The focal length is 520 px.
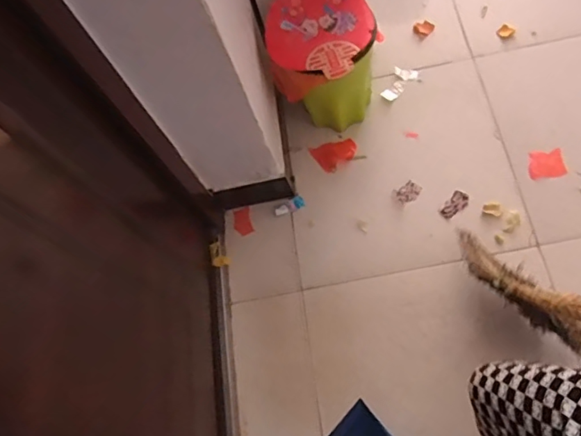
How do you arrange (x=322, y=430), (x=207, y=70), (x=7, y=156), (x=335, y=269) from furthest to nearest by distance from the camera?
(x=335, y=269) > (x=322, y=430) > (x=207, y=70) > (x=7, y=156)

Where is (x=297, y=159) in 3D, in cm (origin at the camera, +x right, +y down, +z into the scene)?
(2.3, -17.4, 155.7)

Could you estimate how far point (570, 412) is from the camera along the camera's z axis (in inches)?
21.59

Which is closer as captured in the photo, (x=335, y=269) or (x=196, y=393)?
(x=196, y=393)

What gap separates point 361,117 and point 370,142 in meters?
0.078

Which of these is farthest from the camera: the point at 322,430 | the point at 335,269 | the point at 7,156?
the point at 335,269

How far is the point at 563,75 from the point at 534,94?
12.8cm

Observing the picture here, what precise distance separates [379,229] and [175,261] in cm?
56.2

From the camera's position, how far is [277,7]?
4.395 ft

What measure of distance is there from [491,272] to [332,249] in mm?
432

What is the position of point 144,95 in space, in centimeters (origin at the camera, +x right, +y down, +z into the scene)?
(-27.7, -23.5, 102.2)

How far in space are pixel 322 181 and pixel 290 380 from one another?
55.3 centimetres

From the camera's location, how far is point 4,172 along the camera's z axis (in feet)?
2.115

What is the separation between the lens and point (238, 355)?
1299mm

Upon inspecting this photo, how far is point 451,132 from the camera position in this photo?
1.495m

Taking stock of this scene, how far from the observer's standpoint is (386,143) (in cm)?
151.4

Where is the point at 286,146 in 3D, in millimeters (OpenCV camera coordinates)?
(-10, -216, 1572)

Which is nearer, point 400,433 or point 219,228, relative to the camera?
point 400,433

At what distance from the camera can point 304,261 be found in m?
1.396

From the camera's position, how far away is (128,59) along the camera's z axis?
93.5 centimetres

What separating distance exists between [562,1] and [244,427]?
1.611 metres

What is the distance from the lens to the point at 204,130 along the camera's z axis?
1196mm
